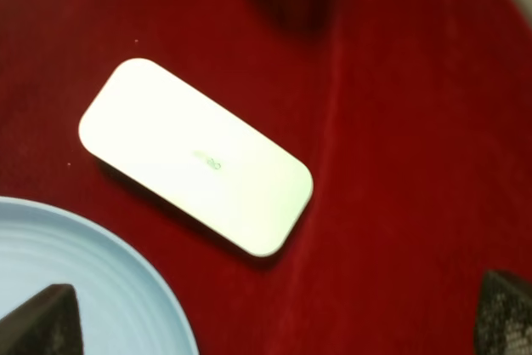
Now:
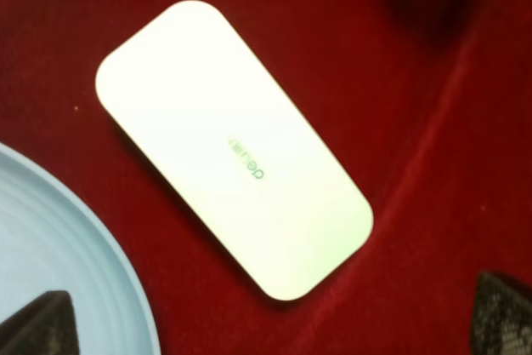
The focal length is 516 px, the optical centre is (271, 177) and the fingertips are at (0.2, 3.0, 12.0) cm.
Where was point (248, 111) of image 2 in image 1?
[197, 125]
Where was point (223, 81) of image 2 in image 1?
[173, 109]
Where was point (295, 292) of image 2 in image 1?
[270, 244]
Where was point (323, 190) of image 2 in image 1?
[267, 164]
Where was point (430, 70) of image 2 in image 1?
[316, 58]
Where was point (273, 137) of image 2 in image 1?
[220, 137]
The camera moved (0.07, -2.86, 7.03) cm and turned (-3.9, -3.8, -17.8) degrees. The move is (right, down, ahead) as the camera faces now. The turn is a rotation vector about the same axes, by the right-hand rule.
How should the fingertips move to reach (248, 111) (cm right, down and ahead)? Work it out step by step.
Same point in image 1: (197, 125)
Lens distortion: small
Without the rotation = (197, 125) rotated by (3.9, 3.8, 17.8) degrees = (255, 75)
Parallax in y = 75 - 111 = -36 px
Pixels from centre = 75 - 177 = -102 px
Depth = (focal length * move down - pixels from centre * move ahead) / parallax = (516 * (-2.86) - (-102) * 7.03) / (-36) = (-1475.76 - (-717.06)) / (-36) = -758.7 / (-36) = 21.1 cm
Right of the camera = (x - centre x) * depth / focal length = (248 - 271) * 21.1 / 516 = -0.9 cm
Down from the camera = (y - centre y) * depth / focal length = (111 - 177) * 21.1 / 516 = -2.7 cm
Offset = (right, down, depth) - fingertips = (-0.9, -2.7, 21.1) - (0.2, 3.0, 12.0) = (-1.1, -5.7, 9.1) cm
Would closing now pinch that exact spot? no
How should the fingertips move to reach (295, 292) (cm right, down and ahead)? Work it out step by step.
Same point in image 1: (270, 244)
Lens distortion: small
Without the rotation = (270, 244) rotated by (3.9, 3.8, 17.8) degrees = (289, 211)
Parallax in y = 211 - 292 = -81 px
Pixels from centre = 211 - 177 = 34 px
Depth = (focal length * move down - pixels from centre * move ahead) / parallax = (516 * (-2.86) - 34 * 7.03) / (-81) = (-1475.76 - 239.02) / (-81) = -1714.78 / (-81) = 21.2 cm
Right of the camera = (x - centre x) * depth / focal length = (295 - 271) * 21.2 / 516 = 1.0 cm
Down from the camera = (y - centre y) * depth / focal length = (292 - 177) * 21.2 / 516 = 4.7 cm
Offset = (right, down, depth) - fingertips = (1.0, 4.7, 21.2) - (0.2, 3.0, 12.0) = (0.8, 1.7, 9.2) cm
Would closing now pinch that exact spot? no
